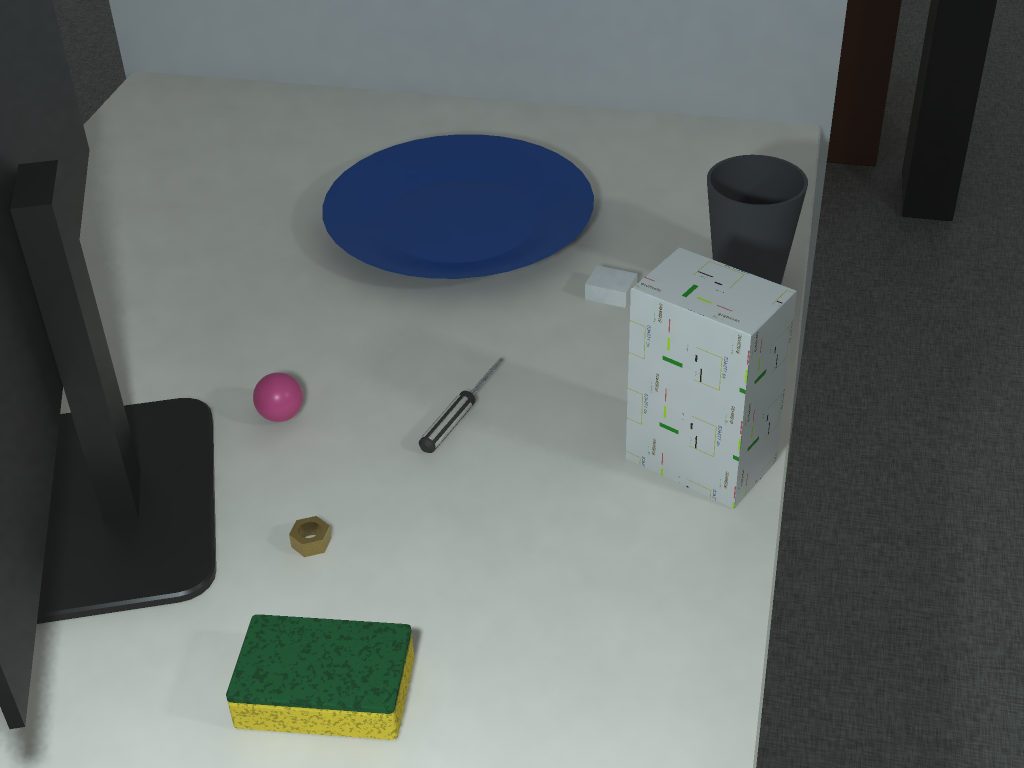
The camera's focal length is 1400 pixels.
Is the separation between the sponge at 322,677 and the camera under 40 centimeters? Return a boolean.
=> False
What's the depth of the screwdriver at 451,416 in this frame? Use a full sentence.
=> In this image, the depth of the screwdriver at 451,416 is roughly 110.0 centimeters.
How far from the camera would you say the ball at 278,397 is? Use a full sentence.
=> From where the picture was taken, the ball at 278,397 is about 109.6 centimeters away.
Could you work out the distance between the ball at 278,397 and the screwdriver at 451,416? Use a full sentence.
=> A straight line from the ball at 278,397 to the screwdriver at 451,416 would be 13.7 centimeters long.
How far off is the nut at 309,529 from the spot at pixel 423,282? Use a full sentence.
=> Measured point to point, the spot at pixel 423,282 and the nut at 309,529 are 32.7 centimeters apart.
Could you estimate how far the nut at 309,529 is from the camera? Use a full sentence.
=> The nut at 309,529 sits 101.8 centimeters from the camera.
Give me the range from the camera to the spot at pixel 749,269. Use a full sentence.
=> From the viewpoint of this photo, the spot at pixel 749,269 is 120.9 centimeters away.
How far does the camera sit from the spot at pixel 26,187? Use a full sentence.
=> The z-distance from the camera to the spot at pixel 26,187 is 87.3 centimeters.
